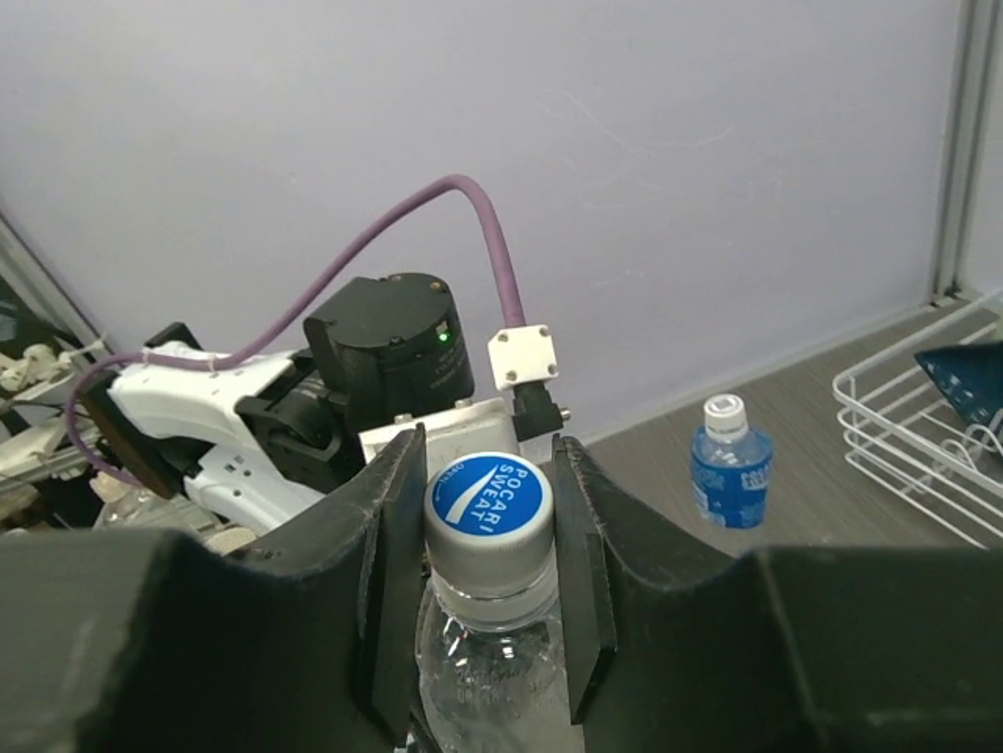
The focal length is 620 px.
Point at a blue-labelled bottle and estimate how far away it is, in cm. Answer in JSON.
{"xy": [732, 454], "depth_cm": 45.9}
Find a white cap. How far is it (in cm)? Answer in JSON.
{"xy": [726, 422], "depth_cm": 45.7}
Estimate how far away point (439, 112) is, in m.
0.61
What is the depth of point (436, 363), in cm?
24.9
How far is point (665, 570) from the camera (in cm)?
7.0
